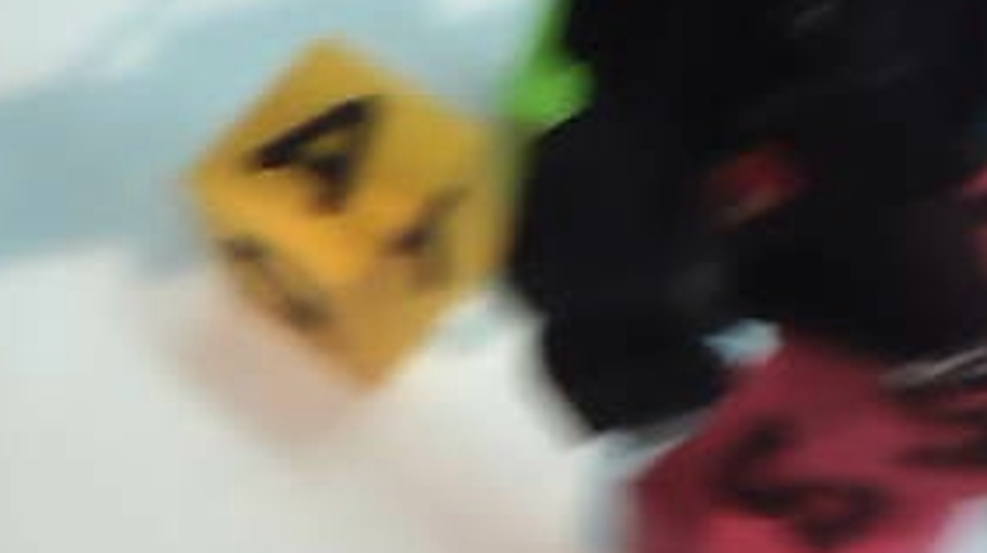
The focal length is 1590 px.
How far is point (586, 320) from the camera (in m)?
0.138
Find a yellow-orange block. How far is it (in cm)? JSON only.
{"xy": [355, 197], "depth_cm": 35.0}
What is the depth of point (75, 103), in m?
0.434
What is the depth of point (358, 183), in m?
0.351
